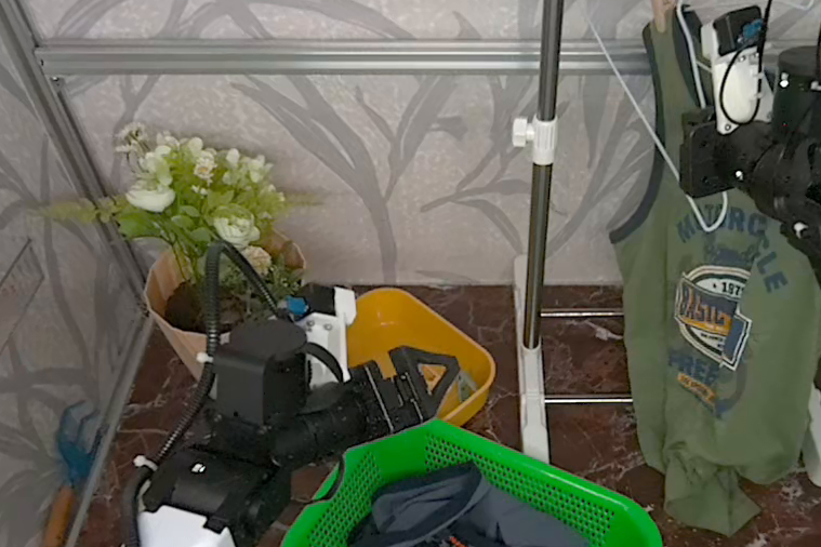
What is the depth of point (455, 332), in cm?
109.1
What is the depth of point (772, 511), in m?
0.990
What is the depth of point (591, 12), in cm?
94.4
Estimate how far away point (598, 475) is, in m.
1.023
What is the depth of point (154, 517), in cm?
52.6
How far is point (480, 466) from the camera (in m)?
0.943
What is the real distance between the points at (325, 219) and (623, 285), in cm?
44.5
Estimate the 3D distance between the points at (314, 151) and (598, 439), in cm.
54.9
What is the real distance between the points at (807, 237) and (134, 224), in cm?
72.5
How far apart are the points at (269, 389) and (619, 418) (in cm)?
61.4
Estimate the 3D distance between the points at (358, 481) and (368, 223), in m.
0.421
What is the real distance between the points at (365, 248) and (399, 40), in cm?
34.6
